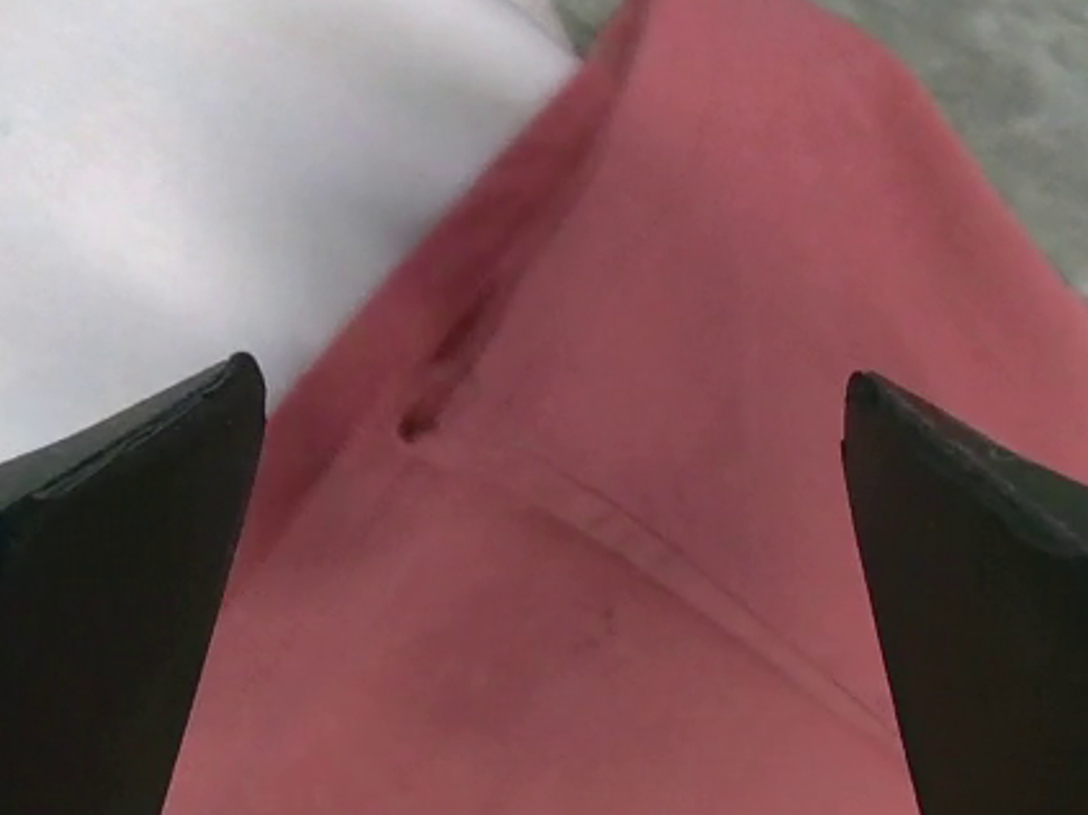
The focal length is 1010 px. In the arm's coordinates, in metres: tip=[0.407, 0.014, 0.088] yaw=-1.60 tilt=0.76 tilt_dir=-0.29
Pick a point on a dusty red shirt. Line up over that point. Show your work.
Dusty red shirt: pixel (546, 631)
Where the gripper would land: (496, 317)
Gap right in the image ≈ 0.013 m
Gap up in the image ≈ -0.079 m
Image right, in the arm's axes = (cos(yaw), sin(yaw)) = (cos(-1.60), sin(-1.60)) = (-0.029, -1.000)
Image up, in the arm's axes = (-sin(yaw), cos(yaw)) = (1.000, -0.029)
Move = gap right · image right + gap up · image up = 0.013 · (-0.029, -1.000) + (-0.079) · (1.000, -0.029) = (-0.079, -0.011) m
Target = tip + move = (0.407, 0.014) + (-0.079, -0.011) = (0.328, 0.003) m
Length of the move = √((-0.079)² + (-0.011)²) = 0.080 m
Lined up before the move (within 0.02 m)? 0.080 ≥ 0.02, so no
